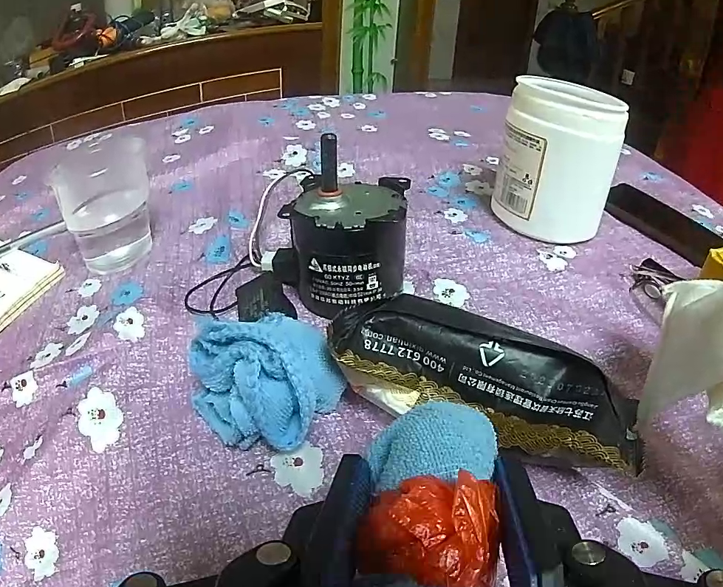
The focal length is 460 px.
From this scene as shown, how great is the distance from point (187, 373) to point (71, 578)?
10.1 centimetres

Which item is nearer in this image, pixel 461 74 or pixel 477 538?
pixel 477 538

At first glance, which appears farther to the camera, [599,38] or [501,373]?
[599,38]

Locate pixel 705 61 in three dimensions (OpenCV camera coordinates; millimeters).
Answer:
(1395, -1072, 1350)

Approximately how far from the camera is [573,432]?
0.13 meters

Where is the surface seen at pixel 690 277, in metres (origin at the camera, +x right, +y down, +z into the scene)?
(0.222, -0.018, 0.253)

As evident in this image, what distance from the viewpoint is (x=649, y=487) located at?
136mm

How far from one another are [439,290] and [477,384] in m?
0.09

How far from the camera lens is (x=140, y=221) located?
0.26 m

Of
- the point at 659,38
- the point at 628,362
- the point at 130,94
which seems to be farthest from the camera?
the point at 659,38

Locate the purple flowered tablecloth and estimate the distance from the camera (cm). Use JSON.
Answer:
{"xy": [81, 530], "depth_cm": 12.7}

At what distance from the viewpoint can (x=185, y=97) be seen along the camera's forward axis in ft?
3.00

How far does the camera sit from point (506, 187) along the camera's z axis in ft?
0.94

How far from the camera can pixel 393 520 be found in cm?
8.3

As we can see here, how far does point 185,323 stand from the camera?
0.21 m

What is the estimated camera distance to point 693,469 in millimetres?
139

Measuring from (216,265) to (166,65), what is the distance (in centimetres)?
85.3

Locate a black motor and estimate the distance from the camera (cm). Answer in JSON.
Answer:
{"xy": [344, 242], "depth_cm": 19.5}

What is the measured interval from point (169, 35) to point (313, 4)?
0.34m

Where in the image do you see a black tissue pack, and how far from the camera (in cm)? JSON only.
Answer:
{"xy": [489, 375], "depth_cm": 14.8}

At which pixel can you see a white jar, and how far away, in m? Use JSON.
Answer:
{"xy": [559, 160], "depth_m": 0.248}
